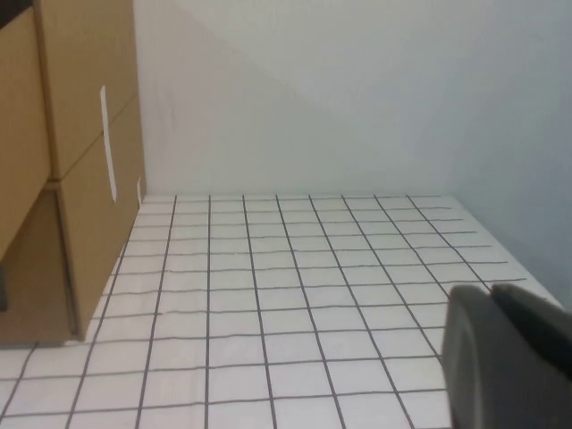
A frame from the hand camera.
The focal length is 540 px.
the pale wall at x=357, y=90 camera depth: 0.725 m
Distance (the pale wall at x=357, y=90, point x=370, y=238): 0.205 m
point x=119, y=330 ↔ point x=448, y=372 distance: 0.411 m
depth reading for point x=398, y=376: 0.429 m
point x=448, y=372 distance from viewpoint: 0.115 m
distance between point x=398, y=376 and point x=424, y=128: 0.426 m
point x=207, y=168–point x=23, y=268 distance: 0.370 m
